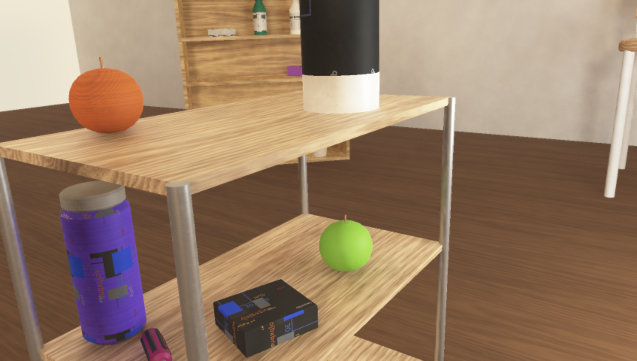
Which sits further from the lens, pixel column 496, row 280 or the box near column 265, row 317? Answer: Seen from the camera, of the box near column 265, row 317 and pixel column 496, row 280 the further one is pixel column 496, row 280.
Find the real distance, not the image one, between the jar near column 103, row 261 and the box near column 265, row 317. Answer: Between the jar near column 103, row 261 and the box near column 265, row 317, the distance is 6.3 in.
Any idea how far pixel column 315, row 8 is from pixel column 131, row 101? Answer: From pixel column 315, row 8 to pixel column 131, row 101 it is 8.2 in.
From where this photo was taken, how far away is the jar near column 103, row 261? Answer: The z-distance from the camera to the jar near column 103, row 261 is 17.9 in.
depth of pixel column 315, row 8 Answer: The camera depth at pixel column 315, row 8 is 20.1 in.
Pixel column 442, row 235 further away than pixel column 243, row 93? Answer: no
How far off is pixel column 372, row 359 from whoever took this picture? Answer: The camera's distance to pixel column 372, row 359 comes out to 30.4 in.
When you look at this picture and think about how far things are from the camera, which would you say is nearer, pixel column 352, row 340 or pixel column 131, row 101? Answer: Between pixel column 352, row 340 and pixel column 131, row 101, the one more in the foreground is pixel column 131, row 101.
